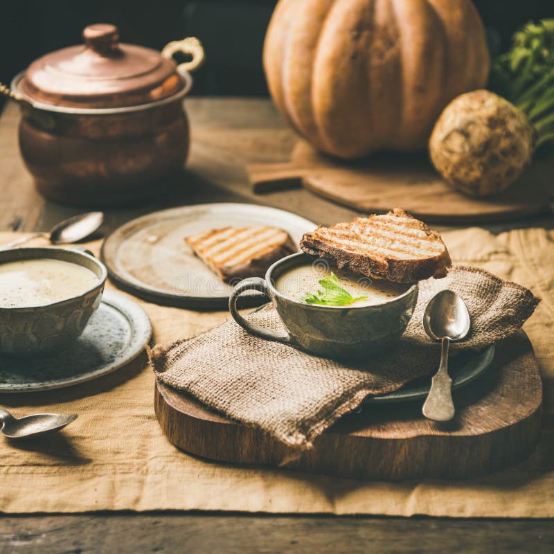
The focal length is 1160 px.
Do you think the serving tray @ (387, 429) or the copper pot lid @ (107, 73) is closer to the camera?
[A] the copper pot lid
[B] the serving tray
[B] the serving tray

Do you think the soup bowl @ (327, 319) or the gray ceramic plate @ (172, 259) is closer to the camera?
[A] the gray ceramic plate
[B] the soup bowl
[B] the soup bowl

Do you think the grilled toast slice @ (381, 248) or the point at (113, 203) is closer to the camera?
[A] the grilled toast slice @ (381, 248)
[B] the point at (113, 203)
[A] the grilled toast slice @ (381, 248)

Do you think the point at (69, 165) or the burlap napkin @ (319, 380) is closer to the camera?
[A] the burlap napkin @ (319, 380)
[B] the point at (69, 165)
[A] the burlap napkin @ (319, 380)

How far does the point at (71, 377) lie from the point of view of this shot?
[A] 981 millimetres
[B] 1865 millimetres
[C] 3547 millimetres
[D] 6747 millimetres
[A] 981 millimetres

